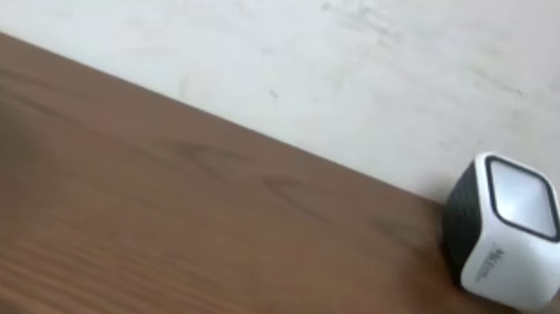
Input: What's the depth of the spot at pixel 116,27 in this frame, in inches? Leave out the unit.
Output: 22.9
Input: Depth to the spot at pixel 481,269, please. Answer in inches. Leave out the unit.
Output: 19.5
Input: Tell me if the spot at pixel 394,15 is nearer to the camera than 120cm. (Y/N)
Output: Y.
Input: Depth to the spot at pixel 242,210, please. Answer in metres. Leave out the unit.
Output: 0.476
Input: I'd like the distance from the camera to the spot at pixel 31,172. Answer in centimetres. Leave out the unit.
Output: 40.4
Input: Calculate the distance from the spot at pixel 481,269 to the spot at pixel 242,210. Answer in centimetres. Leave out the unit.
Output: 20.6
